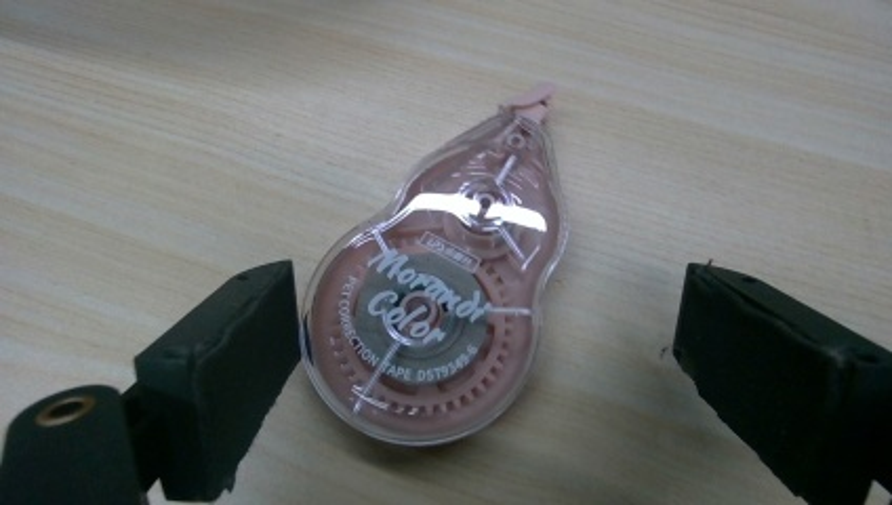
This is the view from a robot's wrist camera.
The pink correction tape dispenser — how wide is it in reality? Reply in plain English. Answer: The pink correction tape dispenser: about 4.0 centimetres.
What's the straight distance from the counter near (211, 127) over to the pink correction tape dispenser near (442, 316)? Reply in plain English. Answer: 9.6 centimetres or so.
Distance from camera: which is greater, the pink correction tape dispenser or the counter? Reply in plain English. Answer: The counter is farther.
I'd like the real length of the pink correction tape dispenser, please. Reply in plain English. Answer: It's about 7.0 centimetres long.
